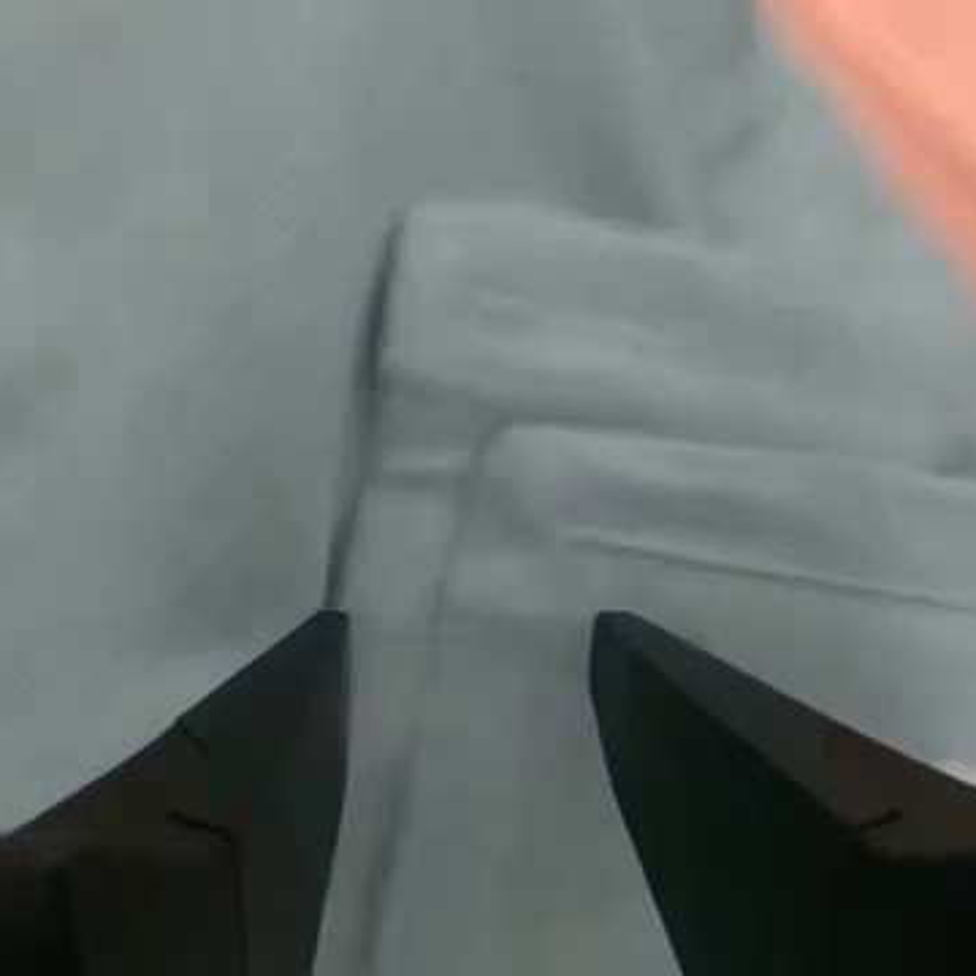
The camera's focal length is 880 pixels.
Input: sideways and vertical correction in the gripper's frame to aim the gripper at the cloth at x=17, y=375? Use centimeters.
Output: Left 5.4cm, up 3.3cm
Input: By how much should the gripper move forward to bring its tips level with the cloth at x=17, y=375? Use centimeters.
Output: Roughly 0.6cm
